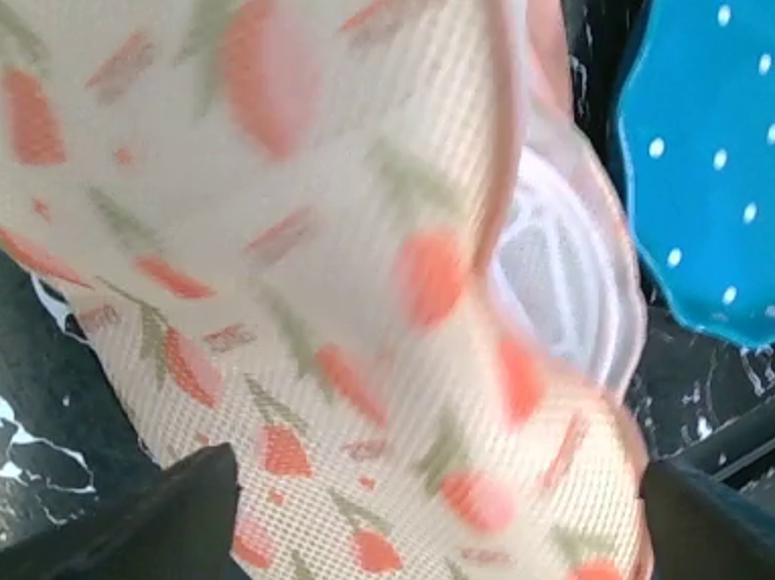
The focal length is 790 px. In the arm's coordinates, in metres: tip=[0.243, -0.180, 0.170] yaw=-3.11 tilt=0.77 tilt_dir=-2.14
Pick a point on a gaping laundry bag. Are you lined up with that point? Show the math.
Gaping laundry bag: at (238, 102)
Going straight down, the gripper lands at: (321, 377)
Error right in the picture ≈ -0.025 m
Error up in the picture ≈ 0.066 m
Picture right, in the arm's axes = (cos(yaw), sin(yaw)) = (cos(-3.11), sin(-3.11)) = (-1.000, -0.032)
Picture up, in the arm's axes = (-sin(yaw), cos(yaw)) = (0.032, -1.000)
Move = error right * picture right + error up * picture up = -0.025 * (-1.000, -0.032) + 0.066 * (0.032, -1.000) = (0.027, -0.065) m
Target = tip + move = (0.243, -0.180) + (0.027, -0.065) = (0.270, -0.245) m
Length of the move = sqrt(0.027^2 + (-0.065)^2) = 0.070 m
Lined up (within 0.02 m)? 0.070 >= 0.02, so no
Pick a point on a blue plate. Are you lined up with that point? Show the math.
Blue plate: at (773, 98)
Going straight down, the gripper lands at: (321, 377)
Error right in the picture ≈ 0.247 m
Error up in the picture ≈ 0.085 m
Picture right, in the arm's axes = (cos(yaw), sin(yaw)) = (cos(-3.11), sin(-3.11)) = (-1.000, -0.032)
Picture up, in the arm's axes = (-sin(yaw), cos(yaw)) = (0.032, -1.000)
Move = error right * picture right + error up * picture up = 0.247 * (-1.000, -0.032) + 0.085 * (0.032, -1.000) = (-0.244, -0.093) m
Target = tip + move = (0.243, -0.180) + (-0.244, -0.093) = (-0.001, -0.273) m
Length of the move = sqrt((-0.244)^2 + (-0.093)^2) = 0.261 m
Lined up (within 0.02 m)? 0.261 >= 0.02, so no
